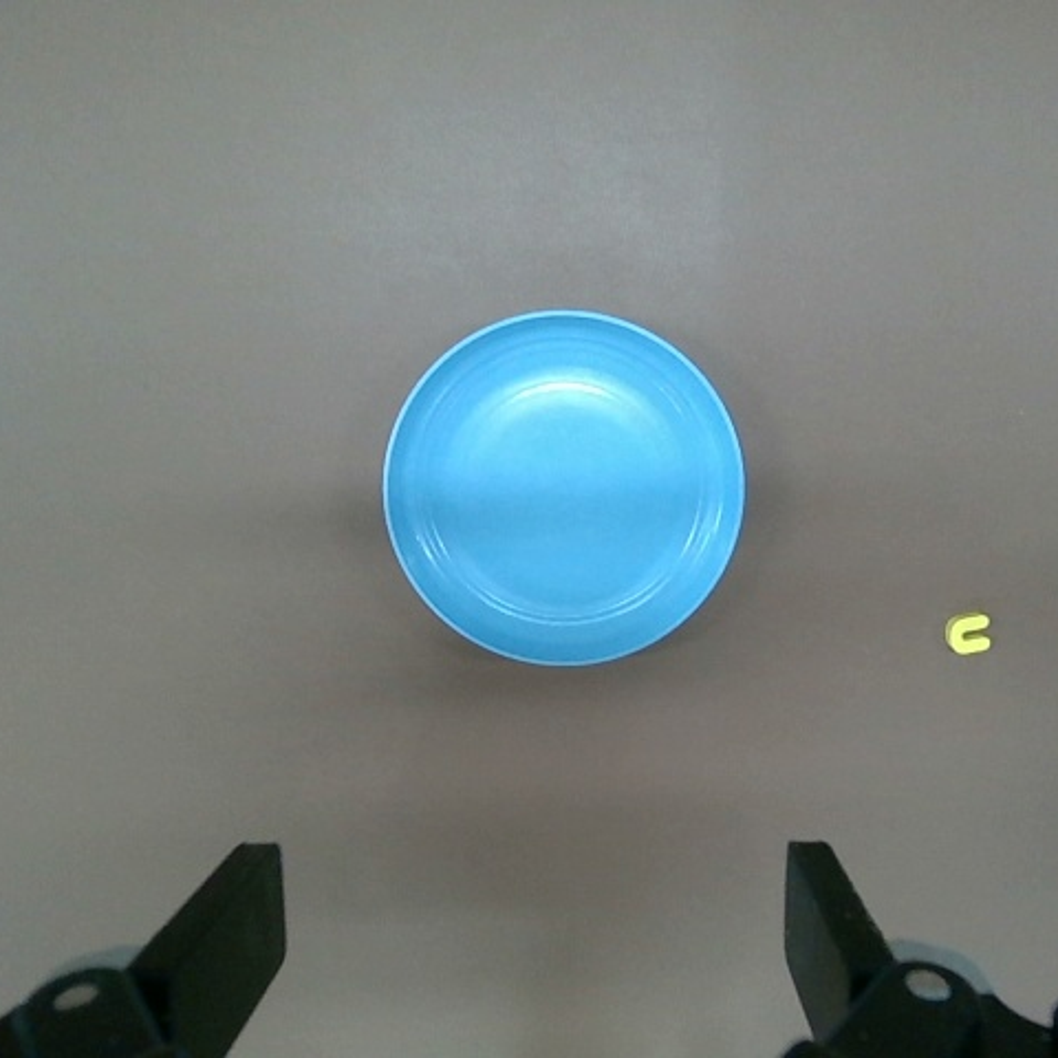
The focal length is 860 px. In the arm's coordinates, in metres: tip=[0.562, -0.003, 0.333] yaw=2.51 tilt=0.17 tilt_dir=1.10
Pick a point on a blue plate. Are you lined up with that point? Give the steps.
Blue plate: at (567, 479)
Where the gripper would land: (554, 499)
Offset right in the picture ~ 0.008 m
Offset up in the picture ~ 0.012 m
Picture right, in the arm's axes = (cos(yaw), sin(yaw)) = (cos(2.51), sin(2.51)) = (-0.807, 0.590)
Picture up, in the arm's axes = (-sin(yaw), cos(yaw)) = (-0.590, -0.807)
Move = offset right * picture right + offset up * picture up = 0.008 * (-0.807, 0.590) + 0.012 * (-0.590, -0.807) = (-0.014, -0.005) m
New position = tip + move = (0.562, -0.003) + (-0.014, -0.005) = (0.548, -0.008) m
Distance to move = sqrt((-0.014)**2 + (-0.005)**2) = 0.015 m
Lined up (within 0.02 m)? 0.015 < 0.02, so yes
